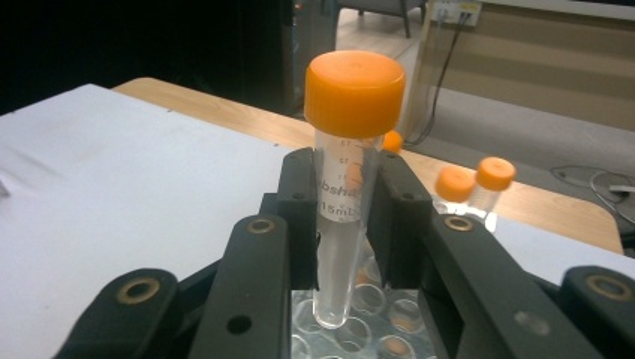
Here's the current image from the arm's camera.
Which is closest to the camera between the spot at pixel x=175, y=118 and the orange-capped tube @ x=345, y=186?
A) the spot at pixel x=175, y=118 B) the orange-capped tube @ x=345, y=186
B) the orange-capped tube @ x=345, y=186

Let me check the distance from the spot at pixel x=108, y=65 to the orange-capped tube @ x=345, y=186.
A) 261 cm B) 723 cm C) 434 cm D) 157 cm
D) 157 cm

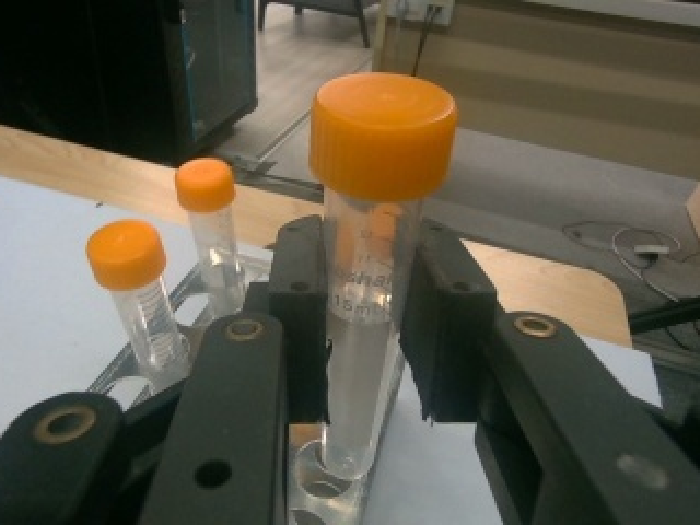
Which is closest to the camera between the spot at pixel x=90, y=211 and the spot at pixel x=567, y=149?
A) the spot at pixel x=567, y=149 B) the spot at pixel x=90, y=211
B) the spot at pixel x=90, y=211

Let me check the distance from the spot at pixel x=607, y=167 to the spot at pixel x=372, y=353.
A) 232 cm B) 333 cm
A) 232 cm

